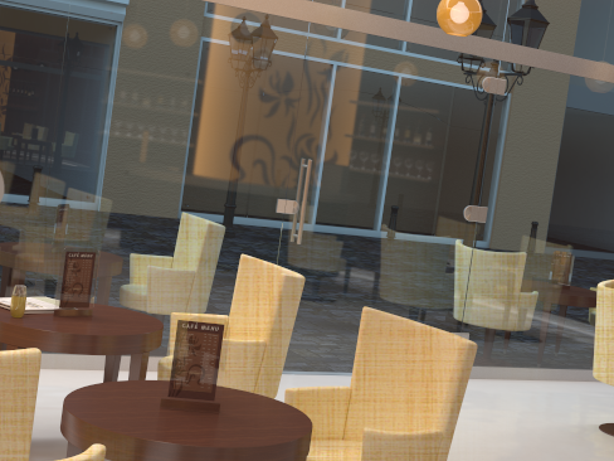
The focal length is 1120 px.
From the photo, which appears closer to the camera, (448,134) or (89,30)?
(89,30)

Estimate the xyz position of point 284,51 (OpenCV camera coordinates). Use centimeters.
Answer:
(-15, -124, 774)

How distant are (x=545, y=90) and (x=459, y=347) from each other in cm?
498

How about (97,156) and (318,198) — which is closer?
(97,156)

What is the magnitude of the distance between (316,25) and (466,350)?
4.15 meters

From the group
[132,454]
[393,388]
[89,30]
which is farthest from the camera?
[89,30]

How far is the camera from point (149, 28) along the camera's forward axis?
7.32 m

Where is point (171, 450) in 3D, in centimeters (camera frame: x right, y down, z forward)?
(-42, 69, 358)

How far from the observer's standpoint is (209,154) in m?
7.61

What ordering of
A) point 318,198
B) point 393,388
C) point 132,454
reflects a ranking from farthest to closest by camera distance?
point 318,198 → point 393,388 → point 132,454

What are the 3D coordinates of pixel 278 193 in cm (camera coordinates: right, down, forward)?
(-19, -26, 786)

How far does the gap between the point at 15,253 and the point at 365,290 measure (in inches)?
99.3

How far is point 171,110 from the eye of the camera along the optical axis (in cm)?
746

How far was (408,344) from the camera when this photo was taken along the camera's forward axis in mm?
4675

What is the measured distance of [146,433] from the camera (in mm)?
3651

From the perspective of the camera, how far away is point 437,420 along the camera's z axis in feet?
14.7

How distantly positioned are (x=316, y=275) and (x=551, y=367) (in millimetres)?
2347

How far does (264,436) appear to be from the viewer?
12.4ft

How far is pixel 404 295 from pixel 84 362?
2.42m

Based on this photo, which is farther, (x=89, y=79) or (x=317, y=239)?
(x=317, y=239)

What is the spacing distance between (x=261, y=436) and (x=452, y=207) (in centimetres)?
495

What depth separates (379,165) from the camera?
8.17 meters

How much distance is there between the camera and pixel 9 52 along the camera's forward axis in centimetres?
698
